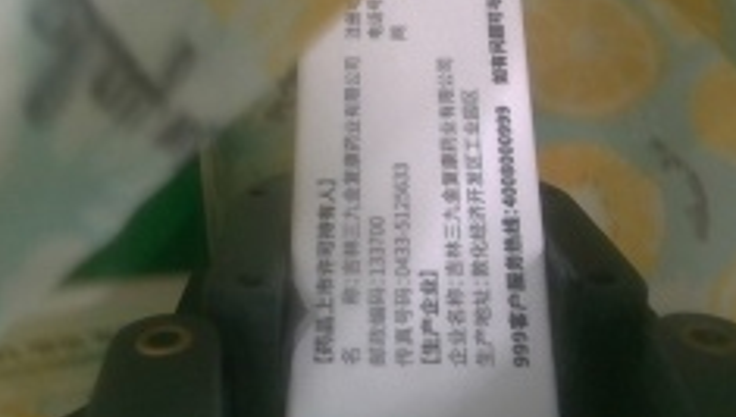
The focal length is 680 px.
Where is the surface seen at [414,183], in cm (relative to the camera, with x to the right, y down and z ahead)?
(0.5, -0.3, 8.0)

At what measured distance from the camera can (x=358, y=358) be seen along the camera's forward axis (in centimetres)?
7.2

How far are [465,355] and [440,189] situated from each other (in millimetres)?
19

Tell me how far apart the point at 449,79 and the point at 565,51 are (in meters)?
0.129

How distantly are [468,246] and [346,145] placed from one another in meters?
0.020

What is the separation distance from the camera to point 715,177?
188 mm

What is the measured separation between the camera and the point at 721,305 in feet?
0.576

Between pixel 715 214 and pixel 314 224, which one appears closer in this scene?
pixel 314 224

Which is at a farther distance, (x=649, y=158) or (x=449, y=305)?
(x=649, y=158)

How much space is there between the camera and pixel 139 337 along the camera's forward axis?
68mm

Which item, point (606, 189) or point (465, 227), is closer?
point (465, 227)

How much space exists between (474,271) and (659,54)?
0.513 ft

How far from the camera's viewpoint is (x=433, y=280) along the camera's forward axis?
0.074m

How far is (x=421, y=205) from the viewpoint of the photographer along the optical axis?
0.256 feet

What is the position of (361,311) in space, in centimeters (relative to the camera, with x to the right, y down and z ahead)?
(-0.1, 1.1, 7.3)

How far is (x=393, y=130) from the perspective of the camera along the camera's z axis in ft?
0.276

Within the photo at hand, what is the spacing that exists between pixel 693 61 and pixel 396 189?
0.516ft

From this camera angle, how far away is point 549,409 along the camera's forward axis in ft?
0.230

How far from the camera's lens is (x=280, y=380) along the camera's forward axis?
0.242ft

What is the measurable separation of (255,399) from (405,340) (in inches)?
0.70

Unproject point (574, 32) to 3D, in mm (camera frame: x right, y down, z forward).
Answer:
(62, -53, 206)
